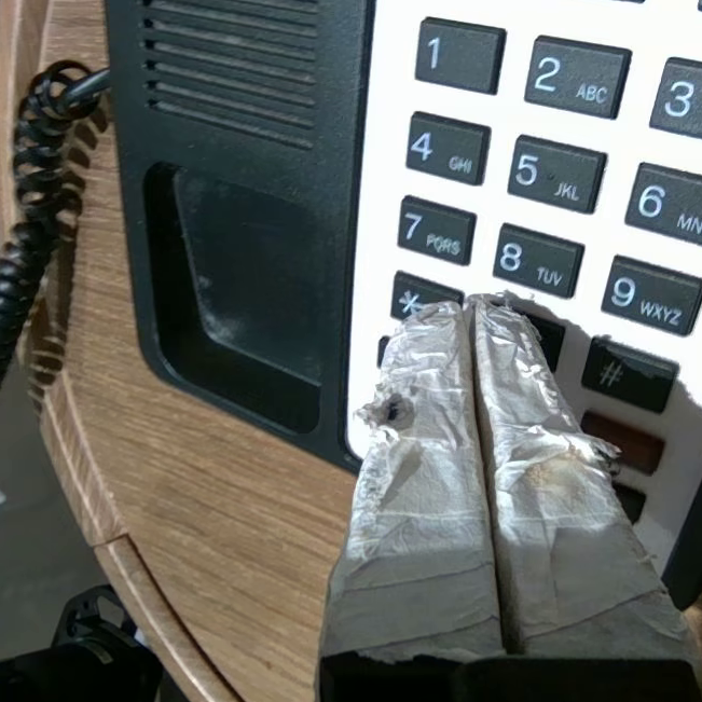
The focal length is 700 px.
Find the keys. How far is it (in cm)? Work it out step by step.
Pixel: (556, 177)
Edges: (512, 164), (600, 185)
Apparent size = √((600 − 512)² + (185 − 164)²) = 90 px
True size ≈ 1.4 cm
Distance from the camera = focal length × true size / apparent size = 700 × 1.4 / 90 = 10.9 cm
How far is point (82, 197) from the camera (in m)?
0.228
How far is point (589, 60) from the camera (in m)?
0.098
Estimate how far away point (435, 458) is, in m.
0.090
